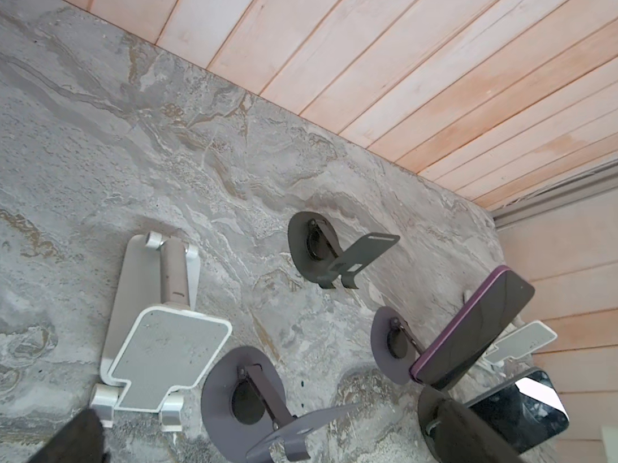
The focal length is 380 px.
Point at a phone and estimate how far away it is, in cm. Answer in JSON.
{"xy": [520, 406], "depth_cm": 42.2}
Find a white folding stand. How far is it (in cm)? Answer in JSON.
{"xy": [162, 343], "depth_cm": 25.1}
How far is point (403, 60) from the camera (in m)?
0.475
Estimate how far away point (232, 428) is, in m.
0.320
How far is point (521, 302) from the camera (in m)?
0.405
